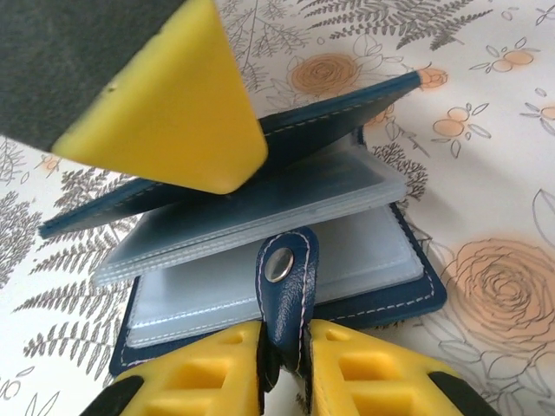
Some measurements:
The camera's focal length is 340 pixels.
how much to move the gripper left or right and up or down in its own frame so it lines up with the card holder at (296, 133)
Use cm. 0.3 centimeters right, 5.2 centimeters up.
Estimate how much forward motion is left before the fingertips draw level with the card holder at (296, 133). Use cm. Approximately 1.7 centimeters.
